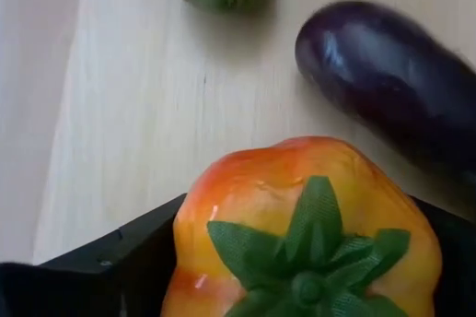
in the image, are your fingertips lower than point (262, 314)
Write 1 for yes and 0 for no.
0

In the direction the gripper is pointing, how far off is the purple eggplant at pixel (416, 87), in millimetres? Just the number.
9

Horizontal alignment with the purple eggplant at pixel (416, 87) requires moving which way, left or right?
right

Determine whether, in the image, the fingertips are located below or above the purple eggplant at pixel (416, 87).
below

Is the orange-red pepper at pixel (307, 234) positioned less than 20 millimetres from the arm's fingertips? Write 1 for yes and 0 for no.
0

